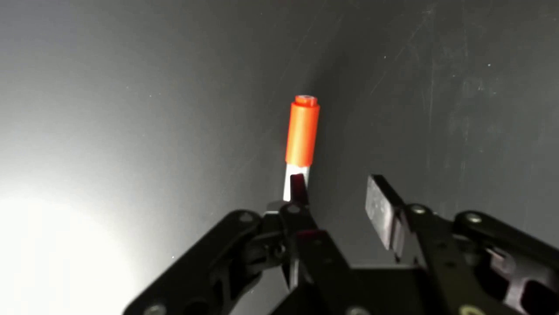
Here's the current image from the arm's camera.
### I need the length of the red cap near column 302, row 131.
5.1 cm

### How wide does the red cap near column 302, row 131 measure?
1.9 cm

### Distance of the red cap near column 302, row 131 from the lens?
22.3 cm

